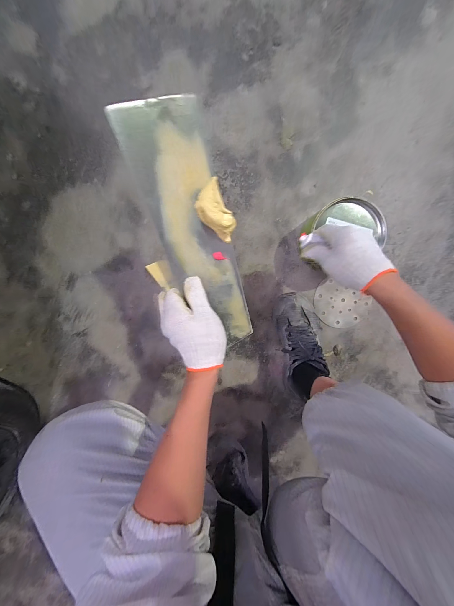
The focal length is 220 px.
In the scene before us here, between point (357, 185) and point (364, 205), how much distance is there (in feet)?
0.416

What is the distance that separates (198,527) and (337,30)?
93.7 cm

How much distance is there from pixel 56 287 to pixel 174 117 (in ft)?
1.772

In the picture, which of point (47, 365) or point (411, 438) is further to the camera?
point (47, 365)

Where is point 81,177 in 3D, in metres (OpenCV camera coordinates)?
(-0.355, -0.308, 0.528)

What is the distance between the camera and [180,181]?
25.8cm

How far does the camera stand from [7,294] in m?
0.590

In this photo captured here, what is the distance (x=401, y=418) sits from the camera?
0.220 metres

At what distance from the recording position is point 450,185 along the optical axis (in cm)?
51.8

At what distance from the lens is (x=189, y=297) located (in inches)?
11.96

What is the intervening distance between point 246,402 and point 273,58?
848 mm

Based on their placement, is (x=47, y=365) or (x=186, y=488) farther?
(x=47, y=365)

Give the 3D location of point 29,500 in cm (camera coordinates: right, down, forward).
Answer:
(-27.1, 27.1, 29.9)

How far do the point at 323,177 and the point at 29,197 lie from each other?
0.734 meters

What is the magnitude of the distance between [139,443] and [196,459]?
0.141m

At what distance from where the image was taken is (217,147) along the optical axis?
1.706 ft

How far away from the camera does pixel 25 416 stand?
537 millimetres

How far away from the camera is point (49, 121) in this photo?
1.695 ft

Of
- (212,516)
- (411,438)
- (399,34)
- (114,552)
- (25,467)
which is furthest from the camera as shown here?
(399,34)

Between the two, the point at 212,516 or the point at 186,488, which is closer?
the point at 186,488

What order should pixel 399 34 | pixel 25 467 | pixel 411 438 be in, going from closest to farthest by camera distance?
1. pixel 411 438
2. pixel 25 467
3. pixel 399 34

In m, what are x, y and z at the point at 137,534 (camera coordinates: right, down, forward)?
(-0.095, 0.246, 0.231)

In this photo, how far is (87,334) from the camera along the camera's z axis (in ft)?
1.956
